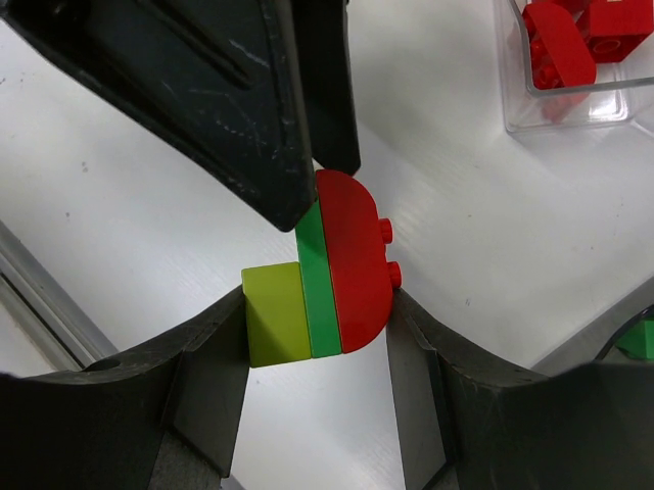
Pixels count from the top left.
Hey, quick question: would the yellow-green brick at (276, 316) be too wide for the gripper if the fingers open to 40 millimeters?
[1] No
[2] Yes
1
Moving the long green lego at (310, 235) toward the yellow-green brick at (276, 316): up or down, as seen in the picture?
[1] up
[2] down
2
